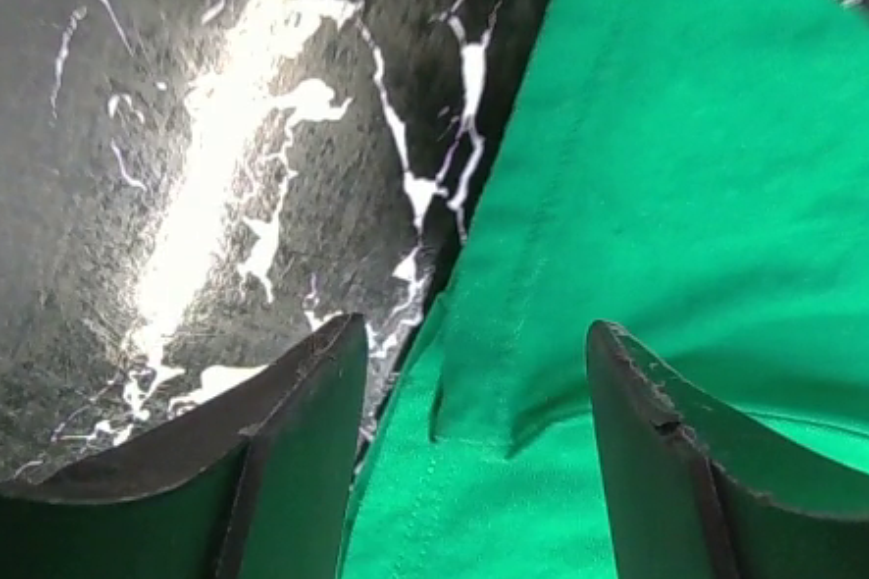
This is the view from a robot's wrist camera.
Is the target, the green cloth near (850, 224), left or right of where the fingers are? Answer: Going by the photo, right.
How far forward of the tool tip is the green cloth near (850, 224), along the tool axis? Answer: 0.052m from the fingertips.
